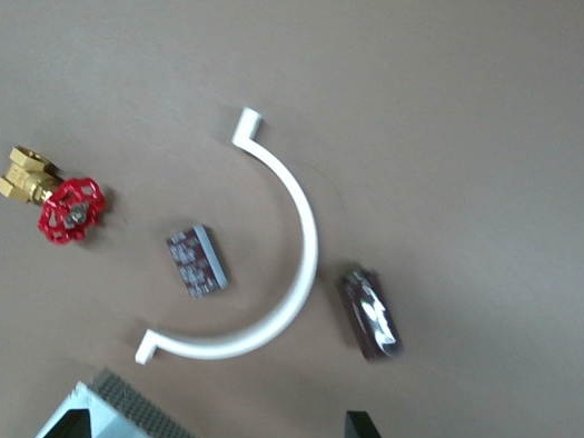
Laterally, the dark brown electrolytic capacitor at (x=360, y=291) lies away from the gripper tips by 9.1 centimetres right.
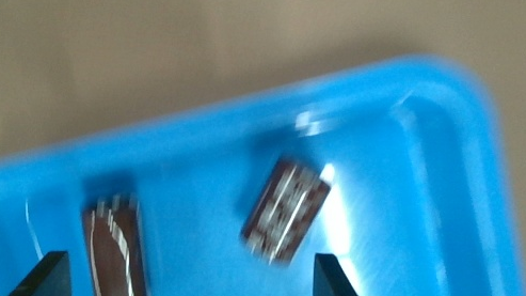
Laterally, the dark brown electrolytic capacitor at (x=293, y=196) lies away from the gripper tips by 4.5 centimetres right.
